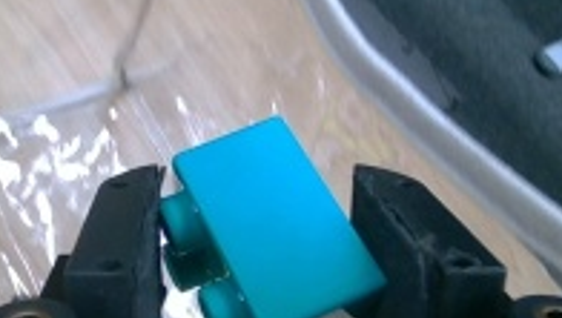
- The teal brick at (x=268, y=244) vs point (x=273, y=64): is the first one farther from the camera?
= Nope
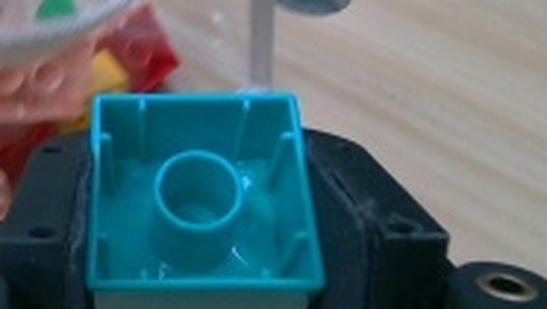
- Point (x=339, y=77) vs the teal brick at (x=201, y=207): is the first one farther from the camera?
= Yep
